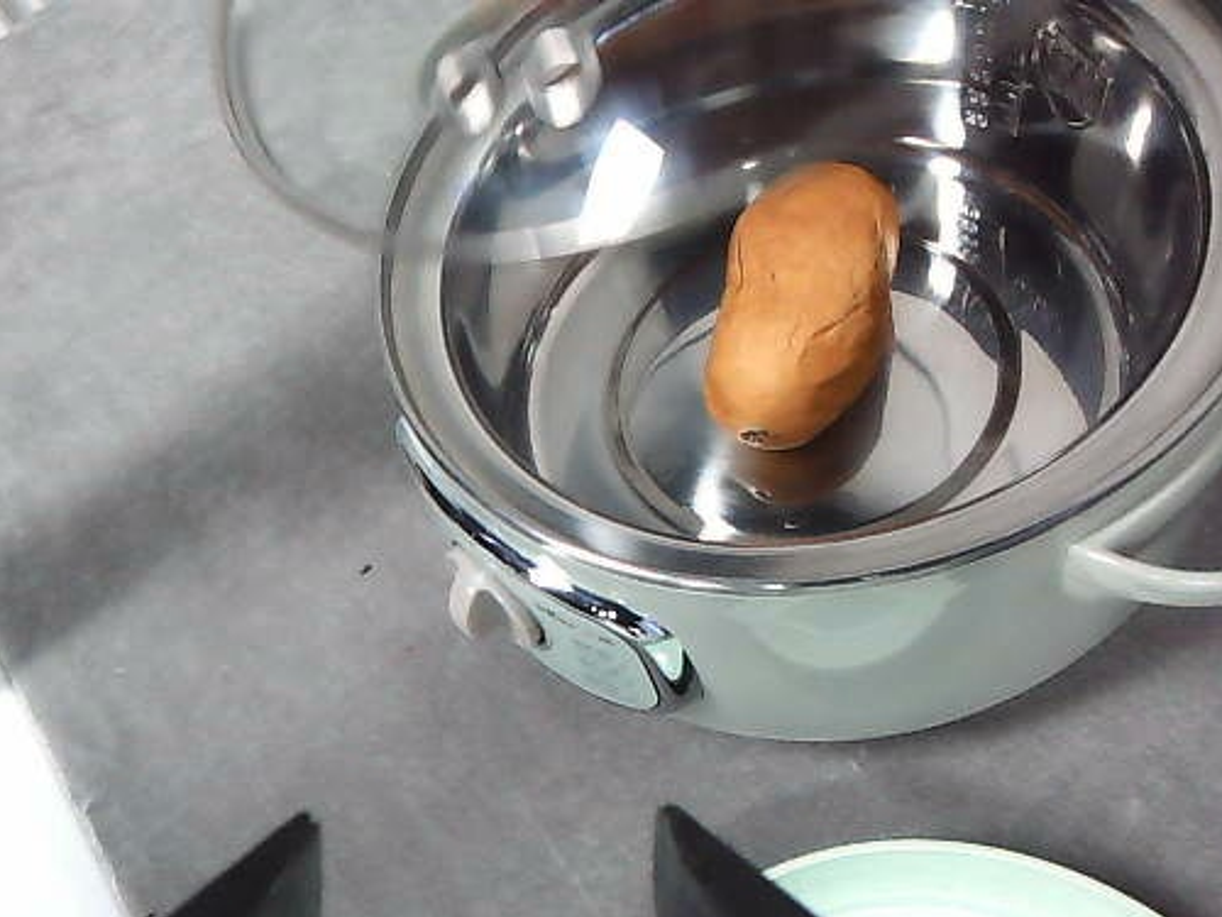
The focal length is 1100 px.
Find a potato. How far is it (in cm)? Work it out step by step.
Position in the image: (800, 341)
Edges: (781, 449), (836, 163)
Apparent size = sqrt((836 - 781)**2 + (449 - 163)**2) = 291 px
Actual size ~ 8.8 cm
Depth = focal length * actual size / apparent size = 1100 * 8.8 / 291 = 33.3 cm
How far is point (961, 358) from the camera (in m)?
0.380
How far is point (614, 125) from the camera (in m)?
0.386
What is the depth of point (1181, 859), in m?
0.326
